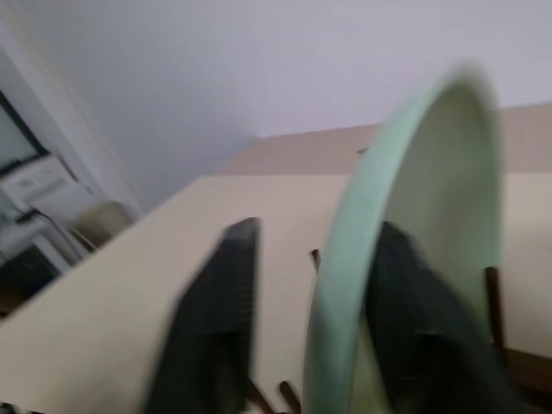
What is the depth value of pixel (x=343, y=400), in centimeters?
6.7 centimeters

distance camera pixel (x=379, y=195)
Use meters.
0.077 meters

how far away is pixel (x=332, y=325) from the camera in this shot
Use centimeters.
7.0 centimeters

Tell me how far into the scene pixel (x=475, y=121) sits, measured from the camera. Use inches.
6.1 inches

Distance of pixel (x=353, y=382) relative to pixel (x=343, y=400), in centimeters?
0.5 centimeters

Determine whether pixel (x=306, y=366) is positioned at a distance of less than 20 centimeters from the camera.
yes

